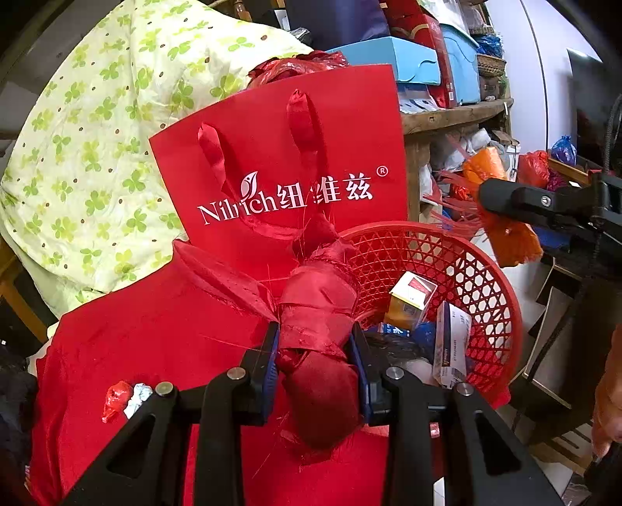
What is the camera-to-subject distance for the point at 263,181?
0.973ft

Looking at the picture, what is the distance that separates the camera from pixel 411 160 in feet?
1.60

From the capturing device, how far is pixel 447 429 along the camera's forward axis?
0.06 m

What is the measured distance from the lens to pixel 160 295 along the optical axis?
54.0 cm

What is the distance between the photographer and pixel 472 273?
0.779 ft

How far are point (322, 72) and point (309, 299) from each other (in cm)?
24.4

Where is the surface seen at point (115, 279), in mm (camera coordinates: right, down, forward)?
(-726, 47, 667)

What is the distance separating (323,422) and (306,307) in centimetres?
5.1

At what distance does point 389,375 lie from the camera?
7.6cm

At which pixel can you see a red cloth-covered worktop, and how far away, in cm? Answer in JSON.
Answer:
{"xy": [156, 330], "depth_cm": 44.1}

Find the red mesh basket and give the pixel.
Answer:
(489, 273)

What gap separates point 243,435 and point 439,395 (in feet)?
0.93

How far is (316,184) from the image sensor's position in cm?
29.1

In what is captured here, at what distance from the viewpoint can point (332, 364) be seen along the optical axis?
0.09m

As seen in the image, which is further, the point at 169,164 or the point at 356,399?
the point at 169,164

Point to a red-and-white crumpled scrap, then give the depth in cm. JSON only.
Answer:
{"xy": [124, 397], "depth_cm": 28.3}

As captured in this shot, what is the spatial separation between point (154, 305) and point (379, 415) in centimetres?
61.5

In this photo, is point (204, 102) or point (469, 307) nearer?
point (469, 307)

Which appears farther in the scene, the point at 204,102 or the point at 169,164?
the point at 204,102

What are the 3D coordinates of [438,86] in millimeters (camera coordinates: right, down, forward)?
(361, -505, 451)

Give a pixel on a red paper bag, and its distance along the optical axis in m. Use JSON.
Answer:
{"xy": [280, 171], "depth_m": 0.285}
